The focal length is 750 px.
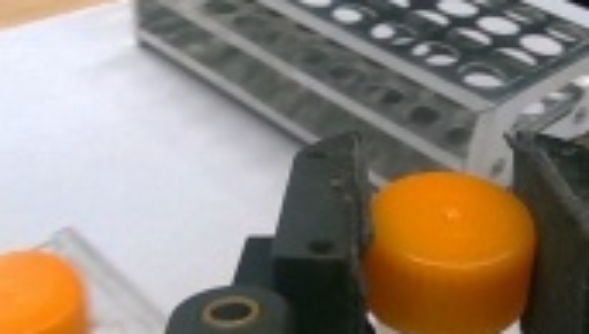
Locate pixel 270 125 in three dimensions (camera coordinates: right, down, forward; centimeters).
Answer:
(-1.2, -2.1, 39.0)

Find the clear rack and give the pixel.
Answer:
(98, 290)

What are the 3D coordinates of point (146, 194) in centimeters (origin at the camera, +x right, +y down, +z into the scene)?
(-6.5, 1.3, 34.1)

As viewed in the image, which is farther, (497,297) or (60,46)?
(60,46)

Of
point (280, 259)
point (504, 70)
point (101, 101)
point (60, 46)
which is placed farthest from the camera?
point (60, 46)

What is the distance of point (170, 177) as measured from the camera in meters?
0.353

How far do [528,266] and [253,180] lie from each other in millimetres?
262

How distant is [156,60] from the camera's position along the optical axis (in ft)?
1.446

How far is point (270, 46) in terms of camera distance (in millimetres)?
367

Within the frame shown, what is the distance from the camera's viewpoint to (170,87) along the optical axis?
41.8 cm

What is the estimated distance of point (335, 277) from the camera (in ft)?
0.259

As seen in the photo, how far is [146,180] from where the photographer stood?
0.349 meters

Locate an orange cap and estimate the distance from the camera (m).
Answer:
(452, 253), 0.093 m

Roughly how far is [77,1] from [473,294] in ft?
1.648

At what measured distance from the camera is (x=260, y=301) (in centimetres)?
7.5

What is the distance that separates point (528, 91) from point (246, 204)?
132mm

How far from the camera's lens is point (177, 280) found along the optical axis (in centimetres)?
29.7

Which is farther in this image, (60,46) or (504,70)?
(60,46)

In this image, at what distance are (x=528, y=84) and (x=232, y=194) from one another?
0.457ft
